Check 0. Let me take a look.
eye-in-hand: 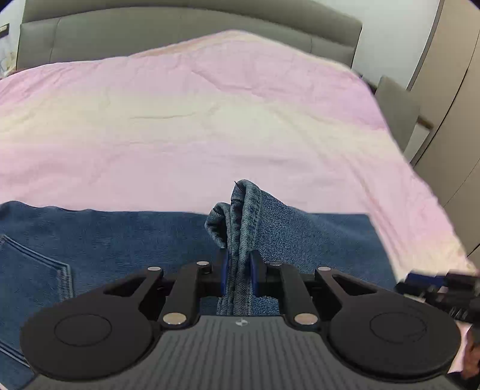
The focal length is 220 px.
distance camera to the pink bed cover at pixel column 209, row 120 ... 44.5 cm
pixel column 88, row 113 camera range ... 37.2 cm
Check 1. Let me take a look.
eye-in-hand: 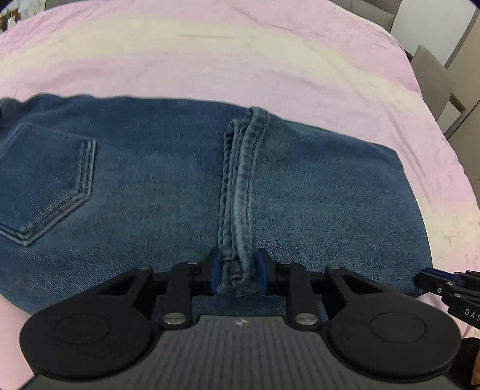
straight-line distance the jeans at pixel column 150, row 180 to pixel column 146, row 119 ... 8.2 cm
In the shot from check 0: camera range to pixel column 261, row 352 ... 4.7 cm
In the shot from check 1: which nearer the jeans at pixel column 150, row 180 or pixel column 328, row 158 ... The jeans at pixel column 150, row 180
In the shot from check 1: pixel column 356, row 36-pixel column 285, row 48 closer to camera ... Pixel column 285, row 48
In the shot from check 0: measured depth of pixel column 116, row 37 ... 65.9 cm
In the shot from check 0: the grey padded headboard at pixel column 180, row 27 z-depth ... 73.0 cm
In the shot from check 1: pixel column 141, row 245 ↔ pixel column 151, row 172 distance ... 6.3 cm
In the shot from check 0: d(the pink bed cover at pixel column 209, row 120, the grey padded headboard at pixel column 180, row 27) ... 68.7 cm
